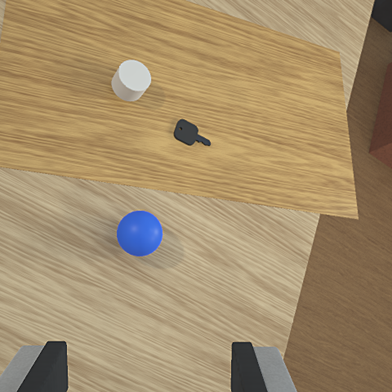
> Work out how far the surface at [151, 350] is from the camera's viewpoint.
420 millimeters
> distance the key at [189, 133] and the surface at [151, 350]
229 millimeters
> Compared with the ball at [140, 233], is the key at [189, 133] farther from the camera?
yes
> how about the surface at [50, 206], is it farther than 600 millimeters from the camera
no
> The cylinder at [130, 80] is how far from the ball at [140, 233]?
162 millimeters
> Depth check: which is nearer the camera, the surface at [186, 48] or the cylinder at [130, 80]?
the cylinder at [130, 80]
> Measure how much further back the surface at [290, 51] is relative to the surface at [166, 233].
156 millimeters
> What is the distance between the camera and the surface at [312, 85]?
616 millimeters
